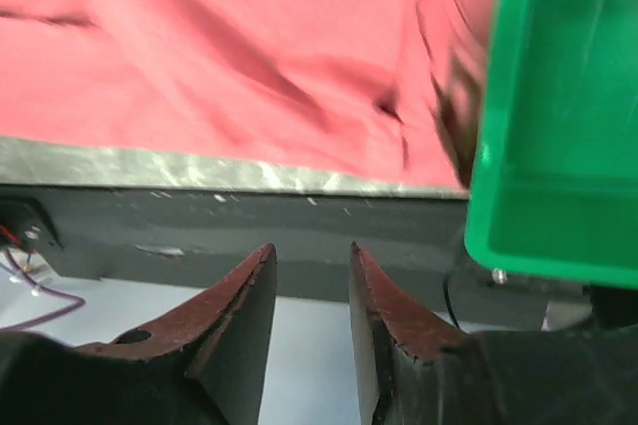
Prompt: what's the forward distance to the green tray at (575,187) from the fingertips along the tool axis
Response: 3.6 inches

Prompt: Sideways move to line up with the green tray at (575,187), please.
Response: right by 5.9 inches

